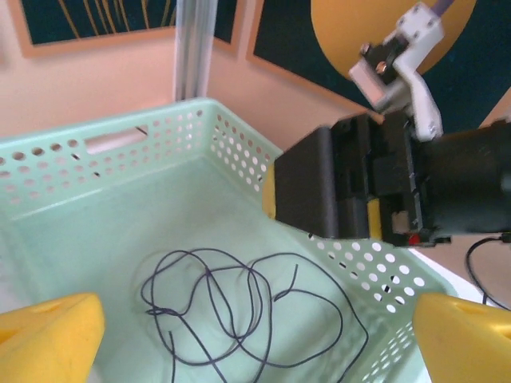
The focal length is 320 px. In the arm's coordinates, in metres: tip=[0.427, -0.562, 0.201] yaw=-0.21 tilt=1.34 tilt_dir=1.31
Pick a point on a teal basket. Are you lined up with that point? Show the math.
Teal basket: at (107, 195)
Spot straight below the gripper: below the image
Offset right in the image ≈ -0.130 m
Offset up in the image ≈ 0.214 m
Image right, in the arm's axes = (cos(yaw), sin(yaw)) = (cos(-0.21), sin(-0.21)) = (0.978, -0.208)
Image up, in the arm's axes = (-sin(yaw), cos(yaw)) = (0.208, 0.978)
Move = offset right × image right + offset up × image up = -0.130 × (0.978, -0.208) + 0.214 × (0.208, 0.978) = (-0.083, 0.236) m
New position = tip + move = (0.427, -0.562) + (-0.083, 0.236) = (0.344, -0.326) m
Distance to move = √((-0.083)² + 0.236²) = 0.250 m
Lined up (within 0.02 m)? 0.250 ≥ 0.02, so no
